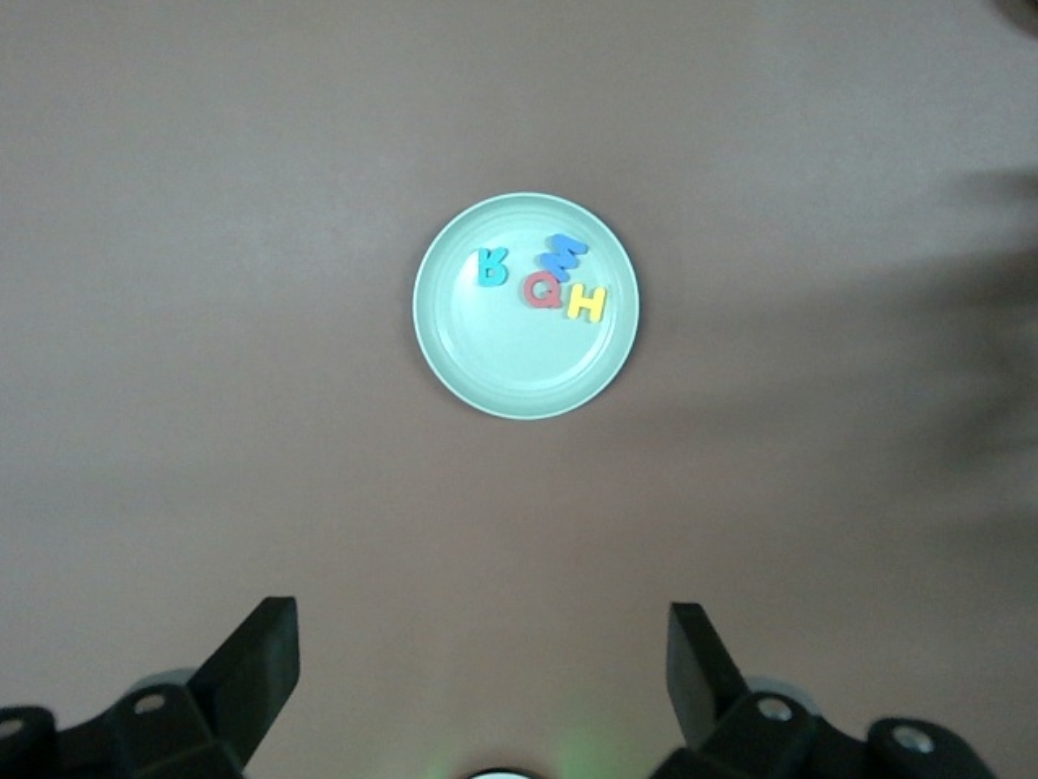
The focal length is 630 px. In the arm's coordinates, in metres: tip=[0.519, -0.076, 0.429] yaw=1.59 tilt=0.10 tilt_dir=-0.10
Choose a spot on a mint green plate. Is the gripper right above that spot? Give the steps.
Mint green plate: pixel (521, 361)
Going straight down, the gripper lands at: (518, 377)
Gap right in the image ≈ 0.003 m
Gap up in the image ≈ 0.016 m
Image right, in the arm's axes = (cos(yaw), sin(yaw)) = (cos(1.59), sin(1.59)) = (-0.019, 1.000)
Image up, in the arm's axes = (-sin(yaw), cos(yaw)) = (-1.000, -0.019)
Move = gap right · image right + gap up · image up = 0.003 · (-0.019, 1.000) + 0.016 · (-1.000, -0.019) = (-0.016, 0.003) m
Target = tip + move = (0.519, -0.076) + (-0.016, 0.003) = (0.503, -0.073) m
Distance to move = √((-0.016)² + 0.003²) = 0.016 m
Lined up (within 0.02 m)? 0.016 < 0.02, so yes
